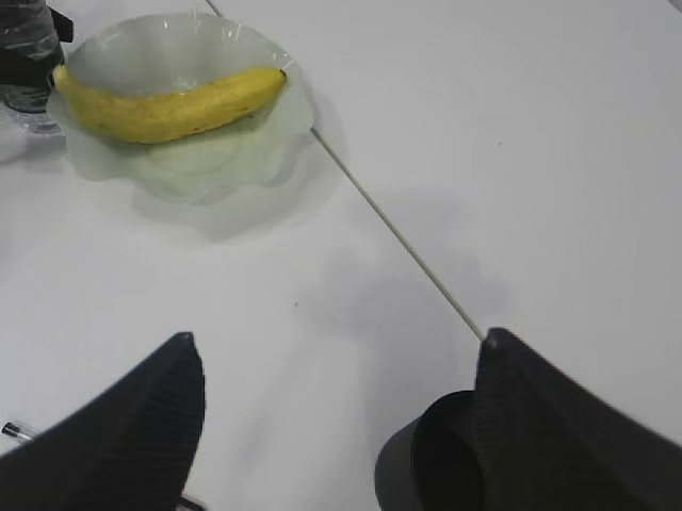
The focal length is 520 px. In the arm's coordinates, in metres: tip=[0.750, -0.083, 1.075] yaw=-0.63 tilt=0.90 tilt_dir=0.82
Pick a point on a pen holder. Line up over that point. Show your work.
Pen holder: pixel (426, 463)
Where the gripper would land: (270, 448)
Error right in the image ~ 0.111 m
Error up in the image ~ -0.012 m
Image right, in the arm's axes = (cos(yaw), sin(yaw)) = (cos(-0.63), sin(-0.63)) = (0.808, -0.589)
Image up, in the arm's axes = (-sin(yaw), cos(yaw)) = (0.589, 0.808)
Move = error right * image right + error up * image up = 0.111 * (0.808, -0.589) + (-0.012) * (0.589, 0.808) = (0.083, -0.075) m
New position = tip + move = (0.750, -0.083) + (0.083, -0.075) = (0.833, -0.158) m
Distance to move = sqrt(0.083**2 + (-0.075)**2) = 0.112 m
Lined up before moving (within 0.02 m)? 0.112 >= 0.02, so no
